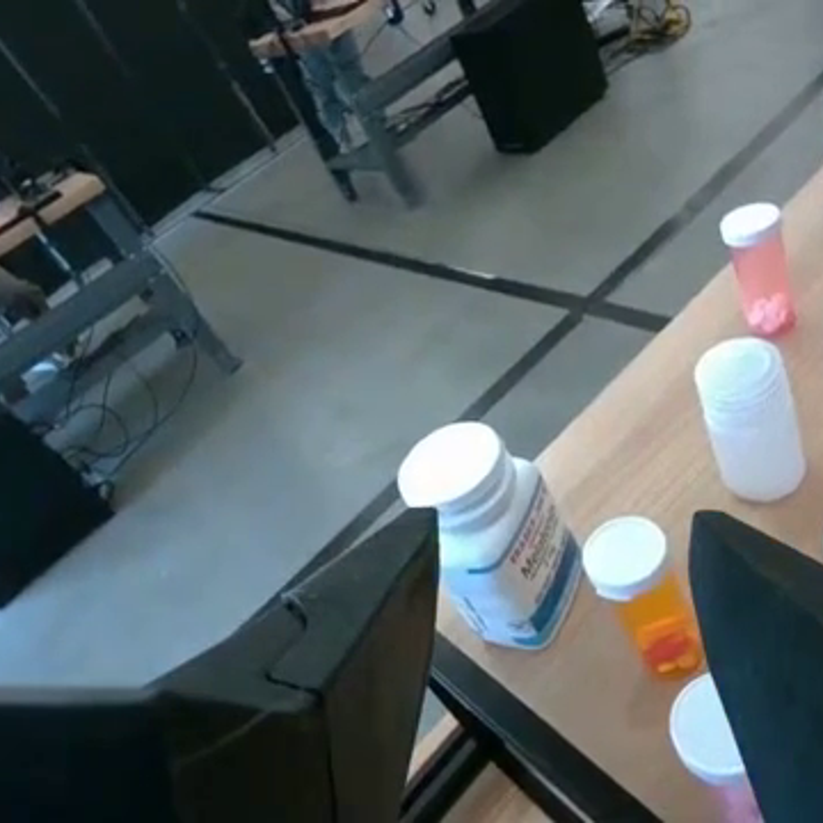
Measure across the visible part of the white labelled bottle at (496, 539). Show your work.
True span ≈ 9.2 cm
Edges: (439, 429), (549, 642)
Span in the image = √((549 - 439)² + (642 - 429)²) = 240 px
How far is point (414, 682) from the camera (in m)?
0.087
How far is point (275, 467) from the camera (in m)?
2.352
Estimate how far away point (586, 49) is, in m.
3.552
